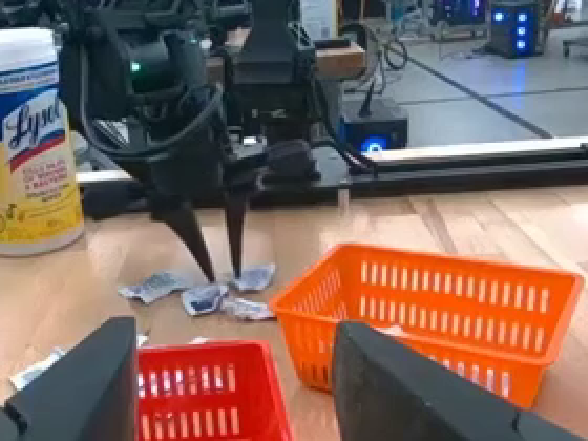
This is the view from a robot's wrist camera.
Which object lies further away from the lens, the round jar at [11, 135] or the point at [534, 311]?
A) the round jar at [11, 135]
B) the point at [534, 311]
A)
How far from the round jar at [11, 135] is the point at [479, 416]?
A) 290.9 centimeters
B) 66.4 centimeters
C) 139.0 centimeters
B)
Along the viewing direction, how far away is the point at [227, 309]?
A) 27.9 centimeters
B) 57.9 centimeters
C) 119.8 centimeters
B)
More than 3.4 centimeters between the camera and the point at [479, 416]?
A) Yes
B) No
A)
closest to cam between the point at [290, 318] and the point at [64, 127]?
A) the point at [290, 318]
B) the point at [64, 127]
A)
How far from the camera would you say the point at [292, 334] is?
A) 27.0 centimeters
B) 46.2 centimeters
B)
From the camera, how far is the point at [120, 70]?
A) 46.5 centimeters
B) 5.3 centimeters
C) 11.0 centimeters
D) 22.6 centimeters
A)
